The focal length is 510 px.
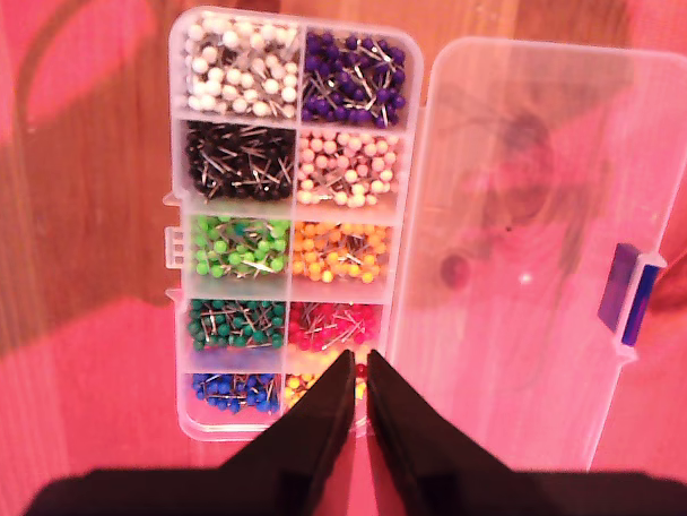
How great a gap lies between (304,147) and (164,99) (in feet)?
0.137

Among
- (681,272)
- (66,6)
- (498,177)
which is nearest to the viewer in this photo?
(66,6)

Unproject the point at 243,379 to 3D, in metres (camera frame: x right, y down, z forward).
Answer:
(-0.033, 0.040, 0.170)

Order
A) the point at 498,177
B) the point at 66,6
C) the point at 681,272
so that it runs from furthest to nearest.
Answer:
the point at 681,272 > the point at 498,177 > the point at 66,6

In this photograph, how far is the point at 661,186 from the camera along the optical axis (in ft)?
0.566

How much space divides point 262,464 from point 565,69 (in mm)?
142

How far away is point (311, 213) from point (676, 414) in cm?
17.7

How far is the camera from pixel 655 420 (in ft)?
0.687

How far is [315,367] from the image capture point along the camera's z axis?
16.8 centimetres

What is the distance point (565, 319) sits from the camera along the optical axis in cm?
18.7

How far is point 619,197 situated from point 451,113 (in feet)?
0.219

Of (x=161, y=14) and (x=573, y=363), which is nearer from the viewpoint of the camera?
(x=161, y=14)

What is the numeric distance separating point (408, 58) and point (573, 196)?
74 millimetres

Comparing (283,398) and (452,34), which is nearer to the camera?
(452,34)

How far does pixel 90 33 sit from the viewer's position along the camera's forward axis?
138 mm

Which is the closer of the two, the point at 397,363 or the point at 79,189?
the point at 79,189

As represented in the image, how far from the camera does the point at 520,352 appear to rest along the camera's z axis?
7.49 inches

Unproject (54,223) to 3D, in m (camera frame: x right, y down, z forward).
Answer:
(-0.086, -0.010, 0.155)

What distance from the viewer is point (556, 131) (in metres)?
0.161

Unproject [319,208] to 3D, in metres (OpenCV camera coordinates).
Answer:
(-0.007, -0.015, 0.151)

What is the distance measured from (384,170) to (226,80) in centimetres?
5.0

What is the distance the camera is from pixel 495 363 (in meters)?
0.191

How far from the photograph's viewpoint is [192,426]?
0.163m
